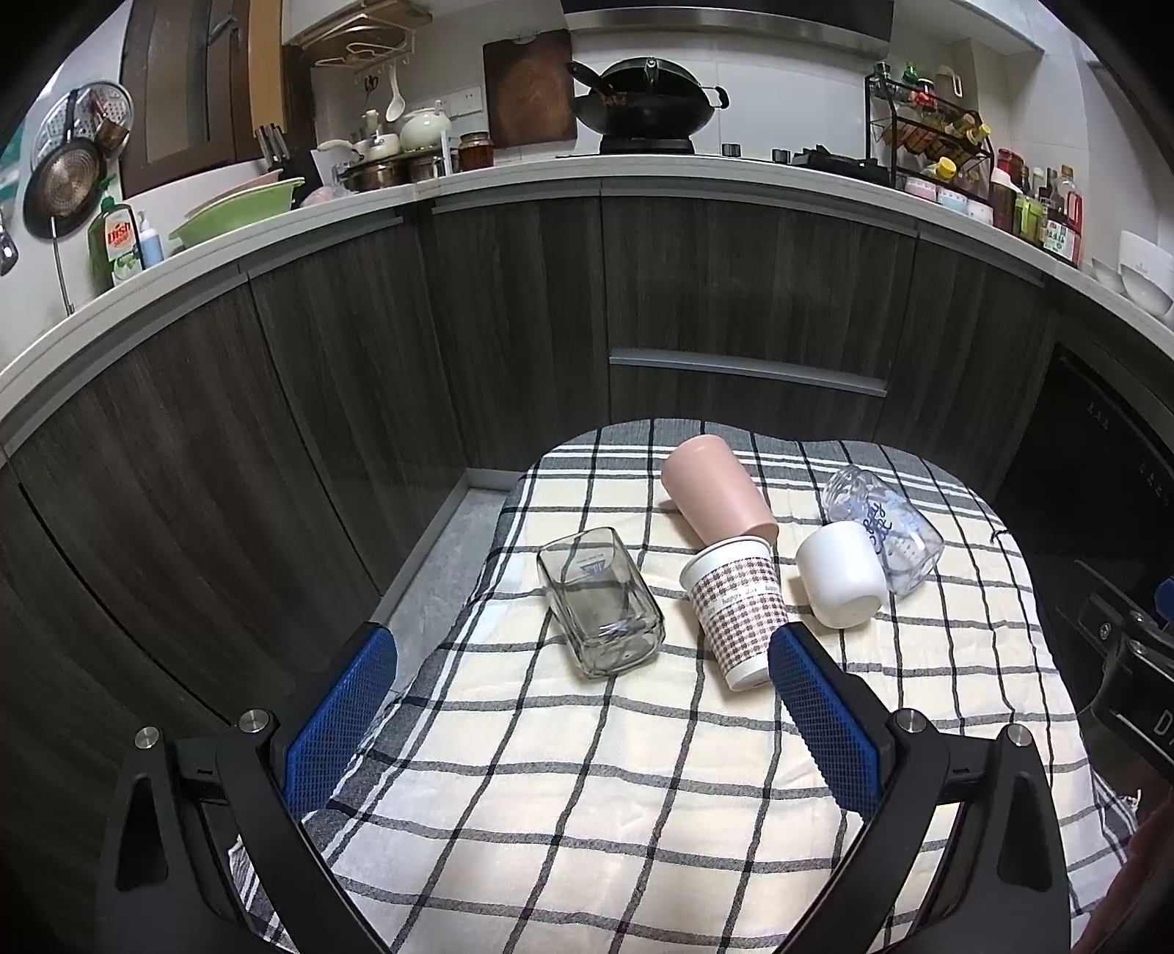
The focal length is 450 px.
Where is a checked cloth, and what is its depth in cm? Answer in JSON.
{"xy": [519, 803], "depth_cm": 23.2}
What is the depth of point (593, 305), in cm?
82.4
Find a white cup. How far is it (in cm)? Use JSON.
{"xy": [841, 571], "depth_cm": 29.3}
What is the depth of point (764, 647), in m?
0.260
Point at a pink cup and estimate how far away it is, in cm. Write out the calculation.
Position in the image: (703, 475)
Edges: (687, 520), (750, 478)
Size in pixels = sqrt((750 - 687)^2 + (520 - 478)^2) = 76 px
Physical size: about 6.6 cm
Depth = focal length * physical size / size in pixels = 450 * 6.6 / 76 = 39.1 cm
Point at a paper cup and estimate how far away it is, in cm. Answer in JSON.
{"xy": [731, 581], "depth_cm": 29.1}
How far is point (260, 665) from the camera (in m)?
0.520
